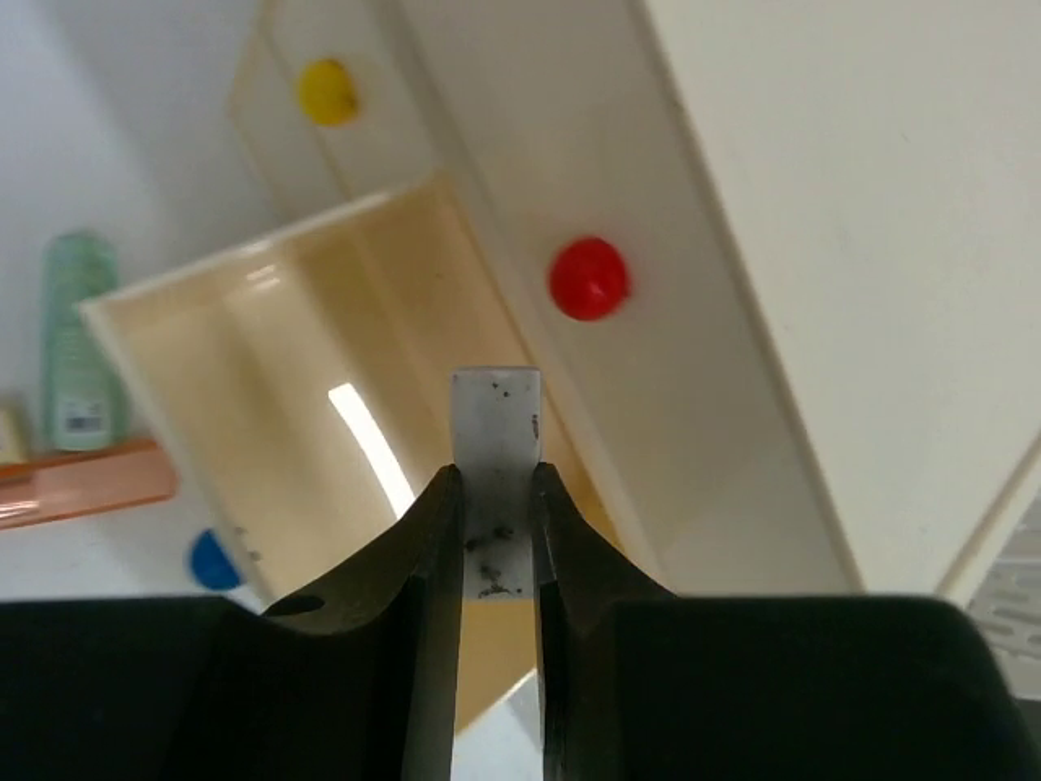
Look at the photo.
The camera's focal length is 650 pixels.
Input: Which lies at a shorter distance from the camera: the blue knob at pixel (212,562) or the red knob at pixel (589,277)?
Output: red knob
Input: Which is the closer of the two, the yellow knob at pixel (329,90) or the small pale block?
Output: small pale block
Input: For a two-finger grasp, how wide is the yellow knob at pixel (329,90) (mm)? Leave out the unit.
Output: 18
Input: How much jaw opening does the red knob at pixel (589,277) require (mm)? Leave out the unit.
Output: 18
